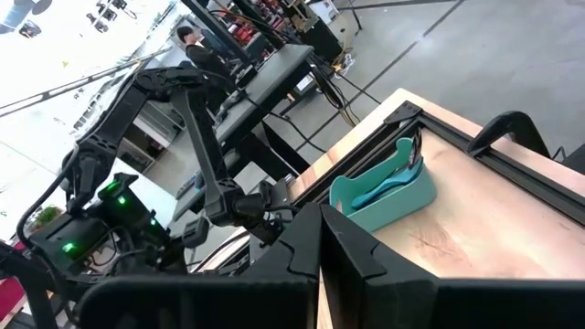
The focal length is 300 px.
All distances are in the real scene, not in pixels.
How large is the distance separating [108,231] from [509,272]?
1.613 ft

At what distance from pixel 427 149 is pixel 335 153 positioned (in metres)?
0.244

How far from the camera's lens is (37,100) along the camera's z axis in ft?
11.112

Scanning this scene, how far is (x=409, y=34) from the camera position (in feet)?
9.578

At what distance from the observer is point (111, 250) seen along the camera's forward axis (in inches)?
16.77

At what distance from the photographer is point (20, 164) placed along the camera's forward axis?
10.610 feet

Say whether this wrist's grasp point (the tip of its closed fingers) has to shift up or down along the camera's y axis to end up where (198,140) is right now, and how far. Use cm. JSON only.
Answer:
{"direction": "up", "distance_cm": 6.6}

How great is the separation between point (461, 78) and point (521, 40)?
0.371m

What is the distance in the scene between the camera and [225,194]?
0.556 meters

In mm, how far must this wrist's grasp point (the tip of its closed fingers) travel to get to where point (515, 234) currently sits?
313

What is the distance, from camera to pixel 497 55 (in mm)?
1872

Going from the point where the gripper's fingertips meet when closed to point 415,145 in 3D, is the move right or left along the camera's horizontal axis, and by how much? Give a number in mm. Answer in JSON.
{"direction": "right", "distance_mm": 149}

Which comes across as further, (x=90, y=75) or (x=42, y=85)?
(x=90, y=75)

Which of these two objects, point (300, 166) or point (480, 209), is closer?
point (480, 209)

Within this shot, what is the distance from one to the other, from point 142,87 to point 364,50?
3413 millimetres

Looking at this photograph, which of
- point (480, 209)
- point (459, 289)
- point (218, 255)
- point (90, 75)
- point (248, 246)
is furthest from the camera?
point (90, 75)

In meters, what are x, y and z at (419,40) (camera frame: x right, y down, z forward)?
(1.177, -1.153, 2.734)

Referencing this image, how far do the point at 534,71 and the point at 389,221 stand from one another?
1.729 m

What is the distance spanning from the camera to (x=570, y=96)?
4.416ft

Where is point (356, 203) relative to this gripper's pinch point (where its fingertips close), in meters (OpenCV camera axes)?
(0.097, 0.045, 0.383)

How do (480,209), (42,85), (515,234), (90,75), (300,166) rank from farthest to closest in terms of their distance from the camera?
(90,75) > (42,85) > (300,166) > (480,209) > (515,234)

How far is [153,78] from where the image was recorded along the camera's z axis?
1.768 ft

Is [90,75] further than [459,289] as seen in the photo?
Yes

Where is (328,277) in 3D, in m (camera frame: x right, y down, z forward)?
(0.011, 0.033, 0.087)

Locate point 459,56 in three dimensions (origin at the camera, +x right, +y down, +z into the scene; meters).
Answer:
(1.226, -0.798, 2.159)

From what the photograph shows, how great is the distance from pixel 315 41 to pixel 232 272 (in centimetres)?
349.6

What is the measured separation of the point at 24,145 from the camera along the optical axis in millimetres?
3260
